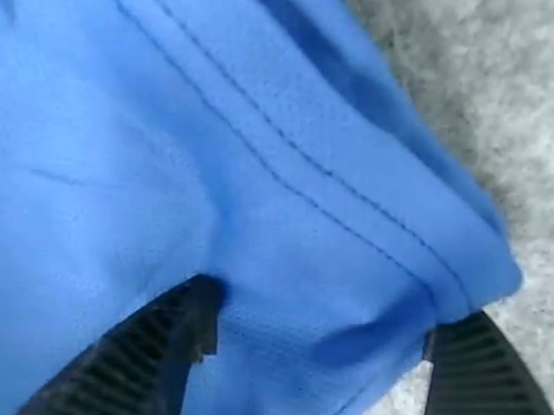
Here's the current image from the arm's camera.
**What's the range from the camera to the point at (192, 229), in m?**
approximately 0.118 meters

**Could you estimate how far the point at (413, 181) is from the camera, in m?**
approximately 0.103 meters

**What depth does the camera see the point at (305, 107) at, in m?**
approximately 0.101 meters

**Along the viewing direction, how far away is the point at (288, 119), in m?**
approximately 0.101 meters

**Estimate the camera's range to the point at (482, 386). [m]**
approximately 0.093 meters

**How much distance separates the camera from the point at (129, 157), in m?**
approximately 0.111 meters

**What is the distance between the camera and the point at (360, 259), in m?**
approximately 0.111 meters

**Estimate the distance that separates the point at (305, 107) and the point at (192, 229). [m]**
approximately 0.037 meters

